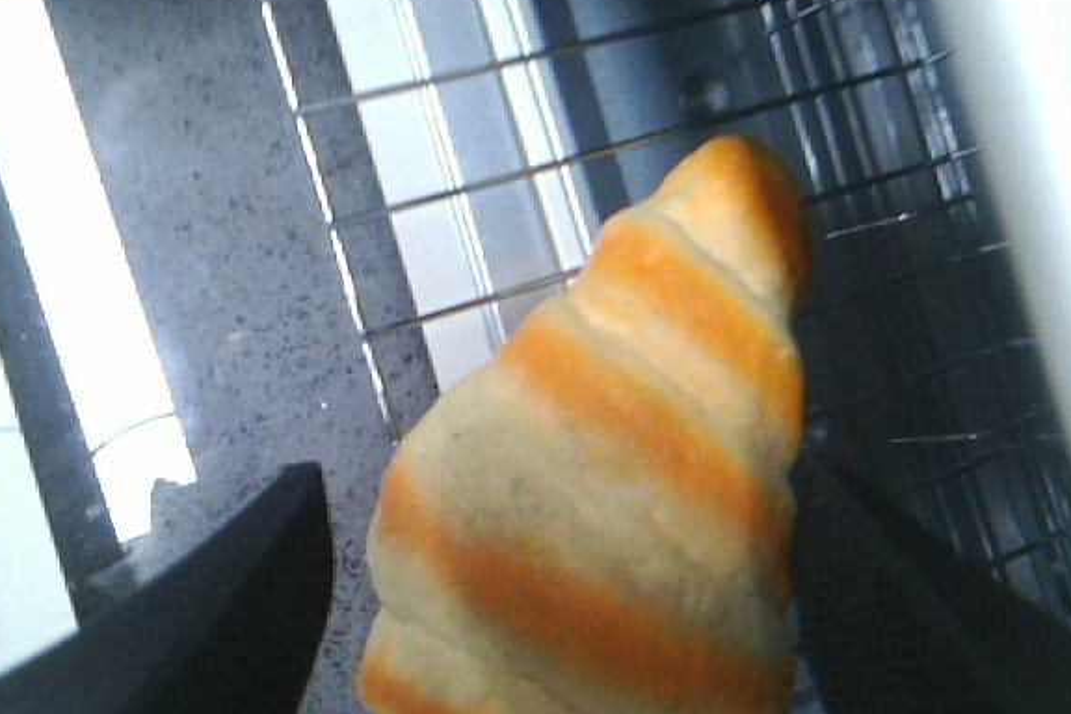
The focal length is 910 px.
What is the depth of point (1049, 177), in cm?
8.9
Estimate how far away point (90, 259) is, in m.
0.23
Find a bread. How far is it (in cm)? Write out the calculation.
Position in the image: (581, 540)
Opposite edges: (407, 435), (797, 449)
Apparent size = √((797 - 407)² + (449 - 435)²) = 390 px
Physical size ≈ 6.6 cm
Depth = focal length · physical size / apparent size = 910 · 6.6 / 390 = 15.4 cm
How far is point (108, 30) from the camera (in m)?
0.23
